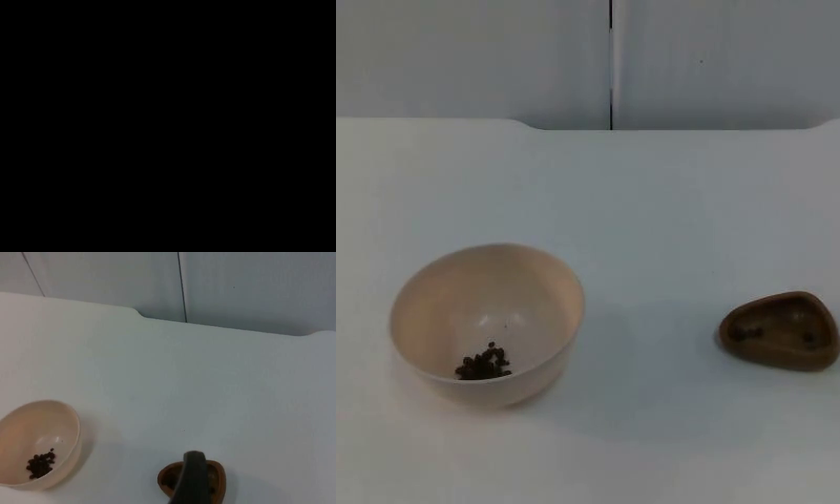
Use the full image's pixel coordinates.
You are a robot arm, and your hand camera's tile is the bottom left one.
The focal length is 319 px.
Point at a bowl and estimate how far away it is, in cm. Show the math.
Location: (39, 441)
Endpoints: (40, 400), (40, 490)
Size in pixels = 490 - 400 = 90 px
Actual size ≈ 14.2 cm
Depth = focal length * actual size / size in pixels = 319 * 14.2 / 90 = 50.3 cm
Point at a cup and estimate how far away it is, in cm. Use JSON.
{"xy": [214, 479], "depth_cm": 44.1}
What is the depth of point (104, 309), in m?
0.79
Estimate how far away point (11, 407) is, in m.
0.61
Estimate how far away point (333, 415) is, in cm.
49.9
